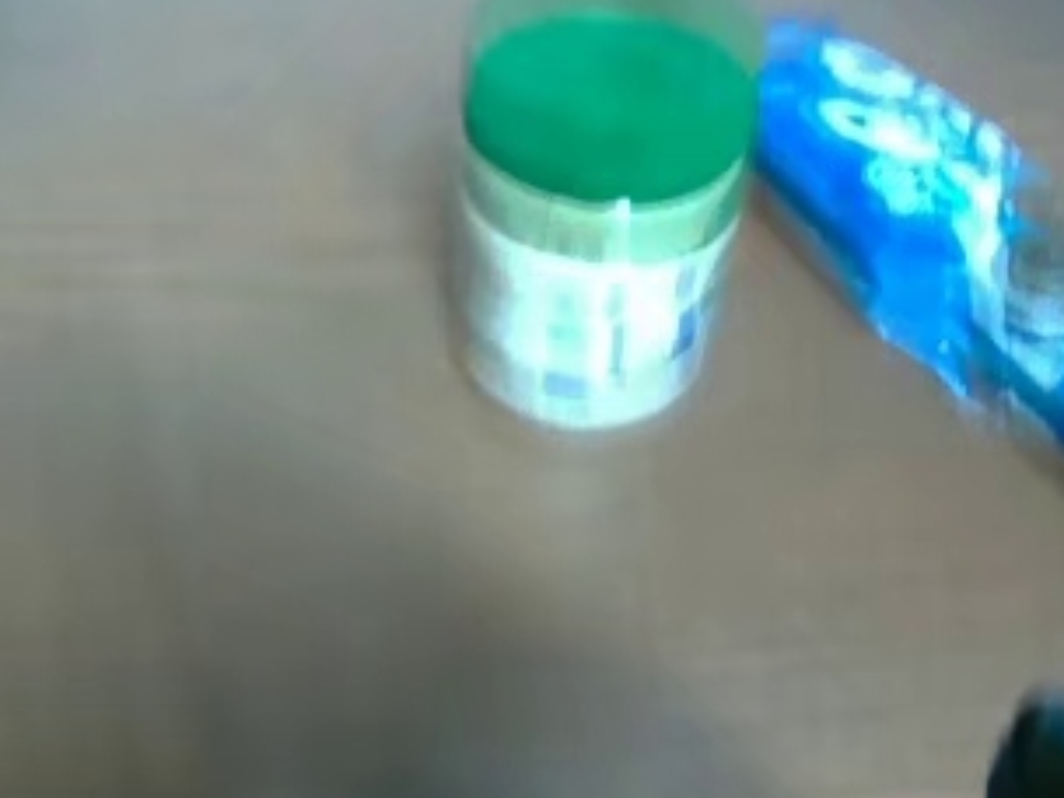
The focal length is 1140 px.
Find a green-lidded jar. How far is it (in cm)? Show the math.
Location: (617, 36)
Endpoints: (462, 183), (738, 198)
Size in pixels = √((738 − 462)² + (198 − 183)²) = 276 px
Real size ≈ 6.1 cm
Depth = focal length × real size ÷ size in pixels = 1140 × 6.1 ÷ 276 = 25.2 cm
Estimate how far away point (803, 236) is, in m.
0.336
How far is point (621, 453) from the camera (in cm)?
29.1
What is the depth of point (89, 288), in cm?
33.0
